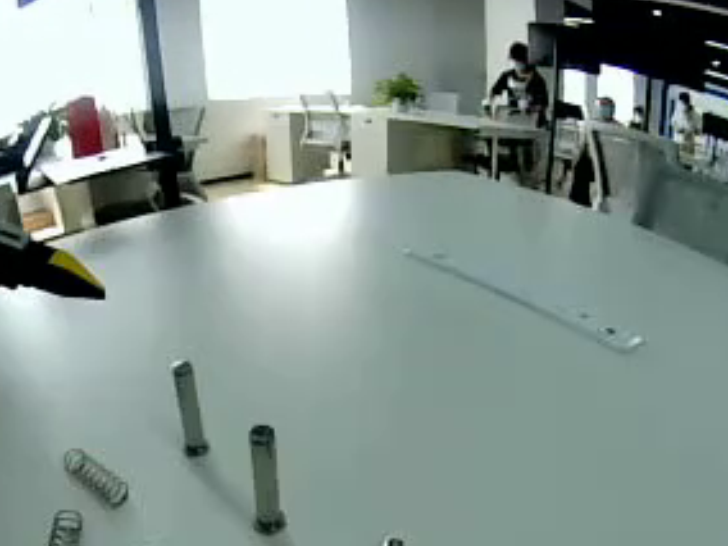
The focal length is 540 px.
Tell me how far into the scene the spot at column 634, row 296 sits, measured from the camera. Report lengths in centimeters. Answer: 61.8 cm
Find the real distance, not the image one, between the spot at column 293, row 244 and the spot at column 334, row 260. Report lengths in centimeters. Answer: 7.9 cm
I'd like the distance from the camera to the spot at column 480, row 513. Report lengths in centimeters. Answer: 26.3 cm
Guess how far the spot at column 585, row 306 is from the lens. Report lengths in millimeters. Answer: 562 mm
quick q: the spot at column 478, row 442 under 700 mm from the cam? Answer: Yes
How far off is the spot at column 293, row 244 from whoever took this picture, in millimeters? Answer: 688 mm
